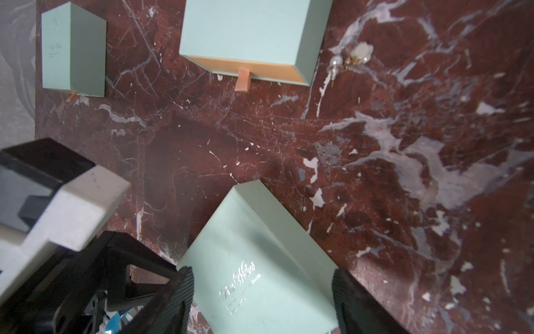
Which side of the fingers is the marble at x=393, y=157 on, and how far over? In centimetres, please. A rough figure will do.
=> 8cm right
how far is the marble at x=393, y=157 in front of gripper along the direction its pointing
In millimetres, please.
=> 40mm
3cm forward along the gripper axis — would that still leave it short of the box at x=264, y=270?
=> no
